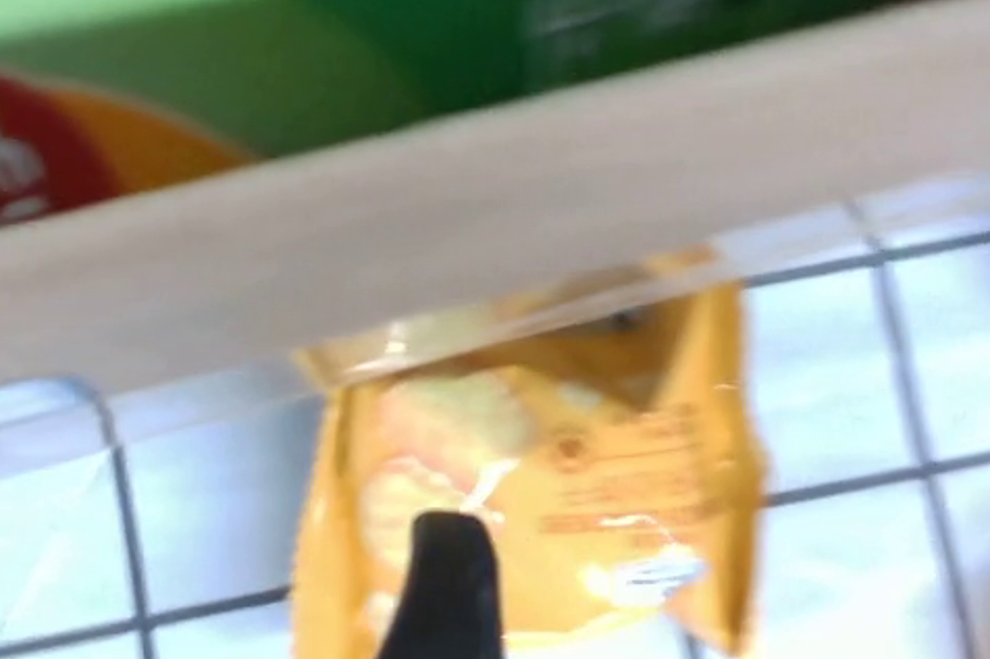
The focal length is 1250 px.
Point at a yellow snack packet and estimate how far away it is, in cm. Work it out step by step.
Position in the image: (600, 445)
Edges: (300, 541), (762, 465)
Span in pixels = sqrt((762 - 300)^2 + (541 - 465)^2) = 468 px
Physical span: about 8.2 cm
Depth = focal length * physical span / span in pixels = 1250 * 8.2 / 468 = 21.9 cm
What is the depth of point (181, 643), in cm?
23.9
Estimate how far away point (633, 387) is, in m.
0.214
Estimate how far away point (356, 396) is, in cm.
21.8
